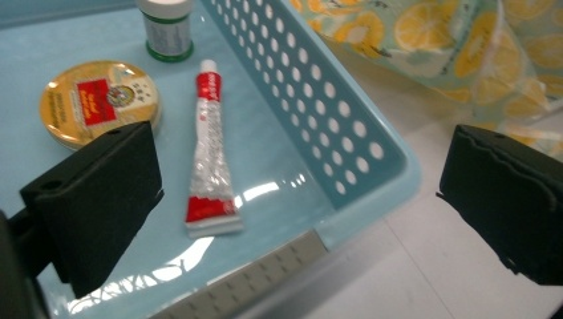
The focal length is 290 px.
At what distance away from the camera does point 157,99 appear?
19.7 cm

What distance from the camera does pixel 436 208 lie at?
225 mm

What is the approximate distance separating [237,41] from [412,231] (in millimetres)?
210

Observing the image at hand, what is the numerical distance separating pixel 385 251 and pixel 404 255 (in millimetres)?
14

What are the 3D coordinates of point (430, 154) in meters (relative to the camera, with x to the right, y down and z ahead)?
(0.130, -0.004, 0.251)

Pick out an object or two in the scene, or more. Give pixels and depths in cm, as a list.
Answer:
- little tube [210, 156]: 18.7 cm
- blue basket [344, 133]: 16.9 cm
- round gold tin [100, 100]: 18.8 cm
- small white jar [166, 31]: 21.8 cm

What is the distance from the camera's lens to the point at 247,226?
7.39 inches

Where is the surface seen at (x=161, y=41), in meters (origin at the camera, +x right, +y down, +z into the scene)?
(-0.095, -0.093, 0.226)

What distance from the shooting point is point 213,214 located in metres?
0.176

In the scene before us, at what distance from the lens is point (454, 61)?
232 mm

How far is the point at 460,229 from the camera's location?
22.0 cm

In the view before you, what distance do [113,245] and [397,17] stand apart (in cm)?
26.4

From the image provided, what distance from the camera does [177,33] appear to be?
0.731 feet

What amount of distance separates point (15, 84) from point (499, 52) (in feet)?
1.183

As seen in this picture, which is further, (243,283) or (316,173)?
(316,173)

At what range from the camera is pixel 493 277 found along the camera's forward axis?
20.6 cm

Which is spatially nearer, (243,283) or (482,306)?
(243,283)

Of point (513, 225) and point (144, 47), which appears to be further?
point (144, 47)
